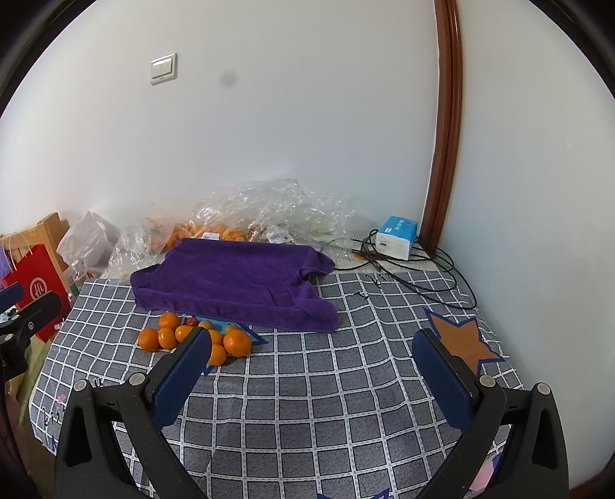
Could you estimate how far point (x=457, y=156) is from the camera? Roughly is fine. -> It's roughly 53 centimeters from the lens.
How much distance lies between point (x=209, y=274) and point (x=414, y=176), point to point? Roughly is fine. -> Best guess: 61 centimeters.
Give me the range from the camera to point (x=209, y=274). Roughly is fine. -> Around 48 centimeters.
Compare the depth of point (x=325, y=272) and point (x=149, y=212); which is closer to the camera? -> Point (x=325, y=272) is in front.
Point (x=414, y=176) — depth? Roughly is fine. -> 62 centimeters, roughly.
